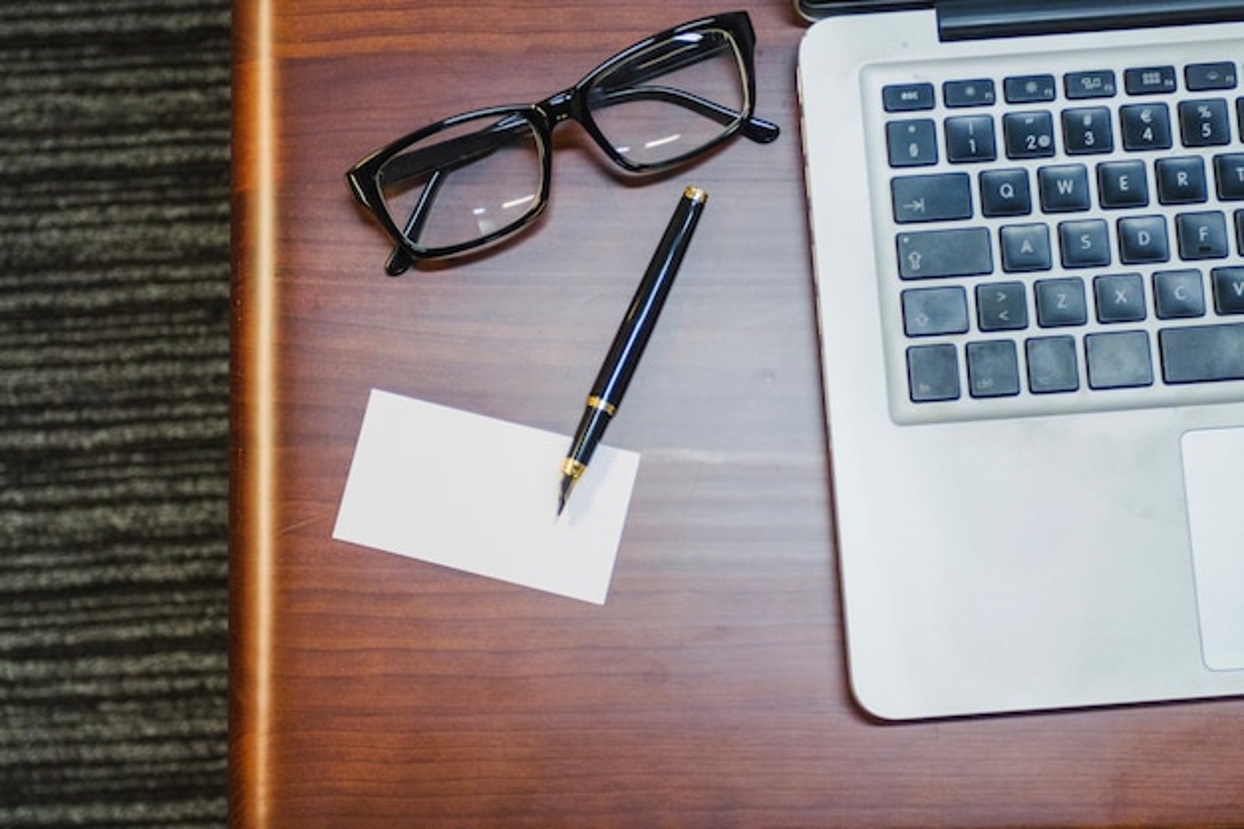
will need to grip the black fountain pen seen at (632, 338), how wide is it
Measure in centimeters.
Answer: Roughly 1.0 centimeters.
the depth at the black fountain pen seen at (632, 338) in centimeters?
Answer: Roughly 62.3 centimeters.
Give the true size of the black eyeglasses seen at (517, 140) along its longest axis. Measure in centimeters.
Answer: Roughly 13.6 centimeters.
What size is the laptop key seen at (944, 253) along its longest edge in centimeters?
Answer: Roughly 2.9 centimeters.
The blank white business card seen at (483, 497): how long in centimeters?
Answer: Roughly 9.1 centimeters.
